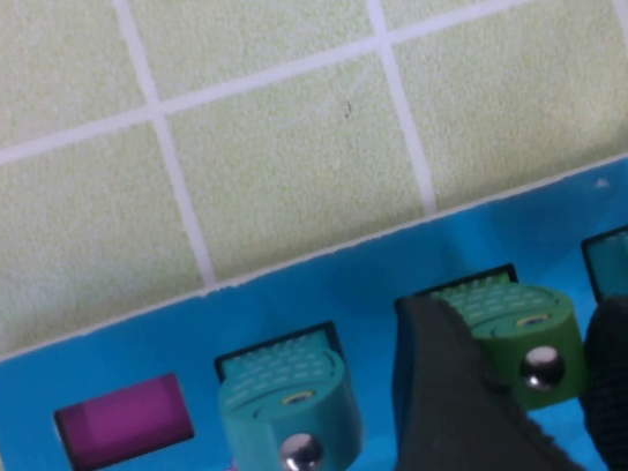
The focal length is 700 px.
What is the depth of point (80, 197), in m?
0.140
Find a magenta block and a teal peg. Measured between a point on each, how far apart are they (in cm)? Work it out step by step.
Magenta block: pixel (124, 419), depth: about 13.9 cm
Teal peg: pixel (286, 412), depth: about 10.6 cm
Gap across the image: about 3.3 cm
Depth gap = 13.9 - 10.6 = 3.3 cm
Distance = sqrt(gap across the image^2 + depth gap^2) = sqrt(3.3^2 + 3.3^2) = 4.7 cm
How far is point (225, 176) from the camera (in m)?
0.141
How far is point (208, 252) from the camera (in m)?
0.141
